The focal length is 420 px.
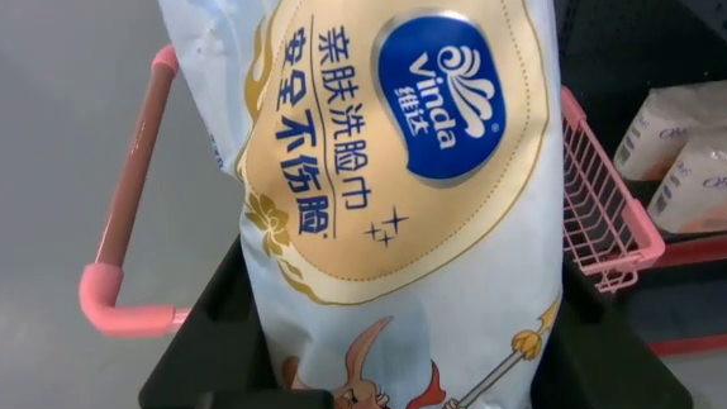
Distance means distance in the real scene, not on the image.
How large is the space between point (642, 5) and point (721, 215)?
342 mm

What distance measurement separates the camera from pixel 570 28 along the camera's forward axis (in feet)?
2.257

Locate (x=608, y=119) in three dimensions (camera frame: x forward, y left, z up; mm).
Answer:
(831, -476, 164)

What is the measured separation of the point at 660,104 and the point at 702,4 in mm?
266

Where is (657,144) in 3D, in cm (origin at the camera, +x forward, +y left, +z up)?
(67.4, -46.4, 9.3)

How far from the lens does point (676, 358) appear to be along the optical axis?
36.44 inches

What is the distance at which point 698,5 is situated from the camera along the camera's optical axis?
420mm

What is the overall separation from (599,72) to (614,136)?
0.449 ft

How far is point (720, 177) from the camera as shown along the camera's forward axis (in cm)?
58.9

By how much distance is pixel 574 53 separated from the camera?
72.4 centimetres

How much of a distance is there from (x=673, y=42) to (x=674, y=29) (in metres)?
0.026

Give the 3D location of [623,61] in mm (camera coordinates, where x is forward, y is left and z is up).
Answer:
(740, -448, 246)

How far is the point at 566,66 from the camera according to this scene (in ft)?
2.411

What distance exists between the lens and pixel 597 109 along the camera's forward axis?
0.818m

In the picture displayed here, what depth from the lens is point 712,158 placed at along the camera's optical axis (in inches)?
22.84

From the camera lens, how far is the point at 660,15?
2.231 feet
